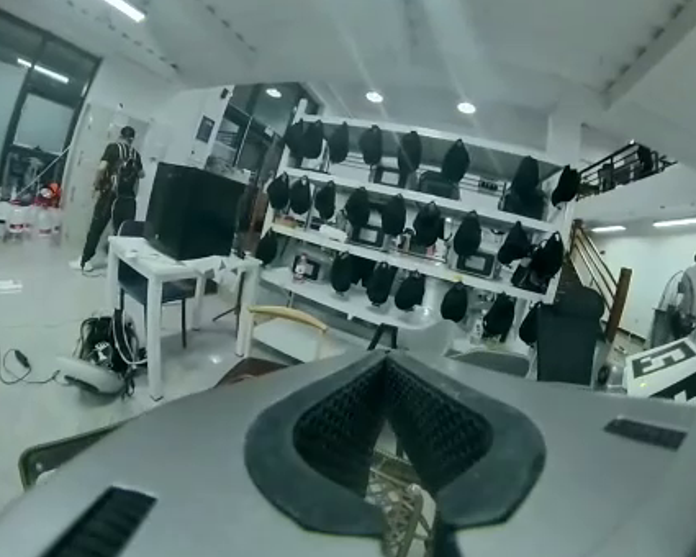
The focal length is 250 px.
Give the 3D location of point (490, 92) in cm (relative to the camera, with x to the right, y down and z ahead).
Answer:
(136.9, -177.9, 172.4)

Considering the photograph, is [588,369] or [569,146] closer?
[588,369]

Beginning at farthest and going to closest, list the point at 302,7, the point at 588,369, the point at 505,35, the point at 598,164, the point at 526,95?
the point at 598,164 → the point at 526,95 → the point at 302,7 → the point at 505,35 → the point at 588,369

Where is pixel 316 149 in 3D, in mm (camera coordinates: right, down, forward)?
(-227, -851, 1511)

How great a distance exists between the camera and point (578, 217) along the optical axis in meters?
3.883

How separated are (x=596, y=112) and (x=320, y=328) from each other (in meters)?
2.684

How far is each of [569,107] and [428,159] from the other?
55.76 inches

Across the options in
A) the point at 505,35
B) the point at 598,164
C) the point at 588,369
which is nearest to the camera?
the point at 588,369

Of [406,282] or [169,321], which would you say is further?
[169,321]

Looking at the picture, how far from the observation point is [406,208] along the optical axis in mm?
1566

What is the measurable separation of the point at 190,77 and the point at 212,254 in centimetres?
353.5

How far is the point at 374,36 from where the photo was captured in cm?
150.0

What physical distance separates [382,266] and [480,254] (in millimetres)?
632

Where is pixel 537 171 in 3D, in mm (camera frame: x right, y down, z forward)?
(1047, -562, 1039)

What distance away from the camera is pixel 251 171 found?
512.7 cm

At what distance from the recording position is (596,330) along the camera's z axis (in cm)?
94.3

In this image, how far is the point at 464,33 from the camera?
118.4 centimetres

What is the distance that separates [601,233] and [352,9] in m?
6.387

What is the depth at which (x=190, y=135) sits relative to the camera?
133.93 inches

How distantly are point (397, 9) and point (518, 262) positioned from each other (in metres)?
2.049

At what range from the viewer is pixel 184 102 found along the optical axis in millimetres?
3030

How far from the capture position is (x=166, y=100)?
2.777 metres

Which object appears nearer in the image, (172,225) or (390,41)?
(172,225)
